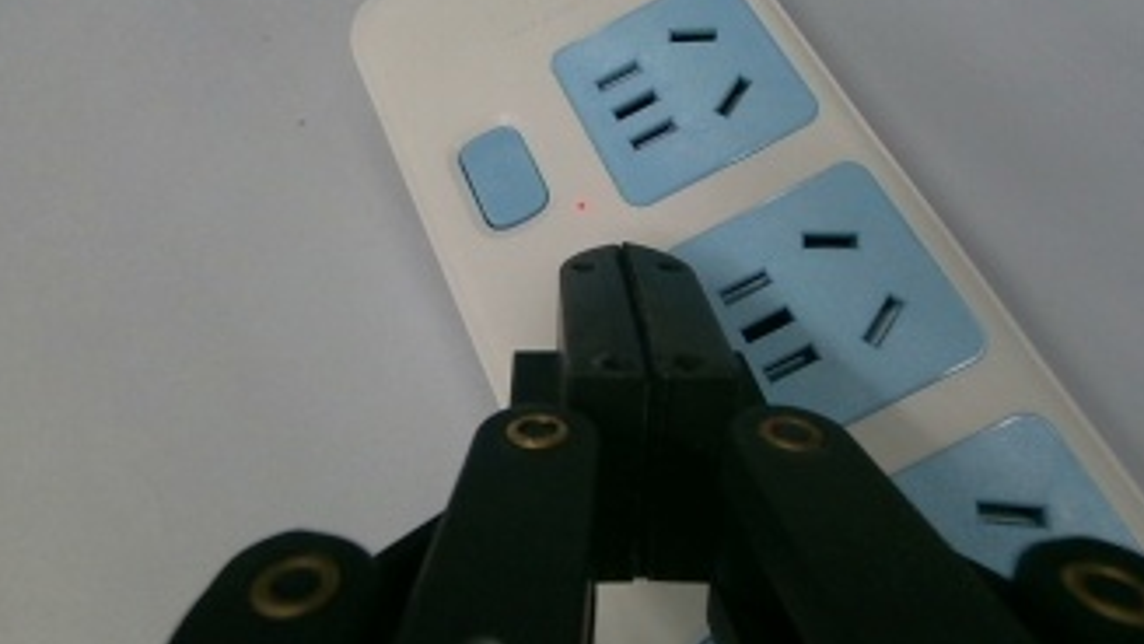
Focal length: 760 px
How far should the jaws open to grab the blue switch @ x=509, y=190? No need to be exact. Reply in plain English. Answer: Around 1 cm across.
